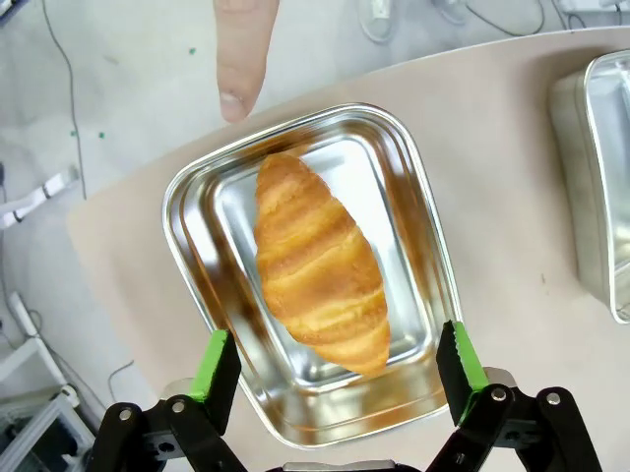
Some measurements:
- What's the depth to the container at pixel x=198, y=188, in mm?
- 188 mm.
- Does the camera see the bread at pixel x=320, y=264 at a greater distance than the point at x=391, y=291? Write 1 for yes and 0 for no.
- 0
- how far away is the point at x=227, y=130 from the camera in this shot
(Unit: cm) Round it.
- 21 cm.
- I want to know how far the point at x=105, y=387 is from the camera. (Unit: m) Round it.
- 1.34 m.
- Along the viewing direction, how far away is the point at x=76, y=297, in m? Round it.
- 1.22 m.
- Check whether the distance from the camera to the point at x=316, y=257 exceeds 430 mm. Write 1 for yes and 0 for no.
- 0
